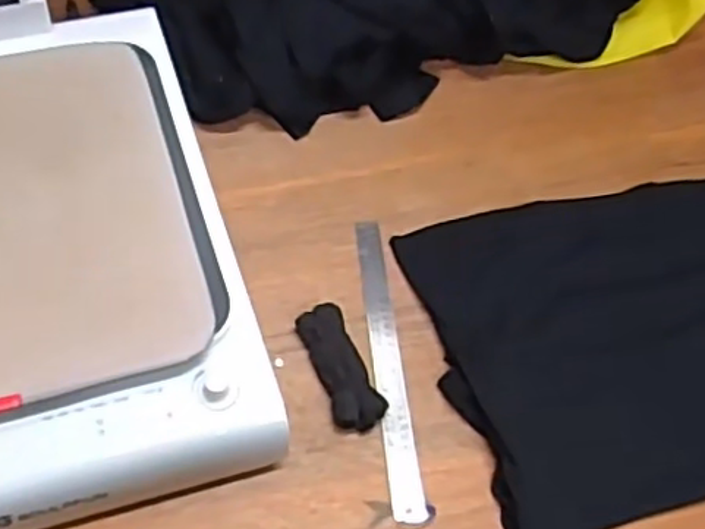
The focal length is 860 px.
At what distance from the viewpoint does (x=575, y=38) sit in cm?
109.0

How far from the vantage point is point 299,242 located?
934 mm

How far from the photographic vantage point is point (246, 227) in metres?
0.943

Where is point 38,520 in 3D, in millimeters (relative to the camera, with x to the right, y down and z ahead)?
(-264, 216, 704)

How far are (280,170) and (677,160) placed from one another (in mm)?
474

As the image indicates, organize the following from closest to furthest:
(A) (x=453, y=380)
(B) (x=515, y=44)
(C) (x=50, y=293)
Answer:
(C) (x=50, y=293), (A) (x=453, y=380), (B) (x=515, y=44)

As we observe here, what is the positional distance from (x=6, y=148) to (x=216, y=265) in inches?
9.31

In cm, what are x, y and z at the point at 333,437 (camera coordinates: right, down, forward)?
(-1.9, 16.5, 82.1)

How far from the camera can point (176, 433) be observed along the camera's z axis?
0.730 metres

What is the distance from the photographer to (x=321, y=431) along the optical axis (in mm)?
822

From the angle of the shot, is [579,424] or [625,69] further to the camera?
[625,69]

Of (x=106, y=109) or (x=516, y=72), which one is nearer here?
(x=106, y=109)

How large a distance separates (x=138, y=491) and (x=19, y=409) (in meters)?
0.124

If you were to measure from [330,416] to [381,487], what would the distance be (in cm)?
8.2

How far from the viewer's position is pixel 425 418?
84.6cm

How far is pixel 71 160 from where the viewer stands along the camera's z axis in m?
0.810

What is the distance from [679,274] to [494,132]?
263 millimetres

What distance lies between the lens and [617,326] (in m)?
0.884

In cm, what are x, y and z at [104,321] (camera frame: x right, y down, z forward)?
(-22.5, 5.2, 76.3)

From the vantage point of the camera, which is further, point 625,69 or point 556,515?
point 625,69

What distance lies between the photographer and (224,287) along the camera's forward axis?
789 mm

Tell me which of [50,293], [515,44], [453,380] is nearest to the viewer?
[50,293]

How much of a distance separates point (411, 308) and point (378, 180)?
169 millimetres
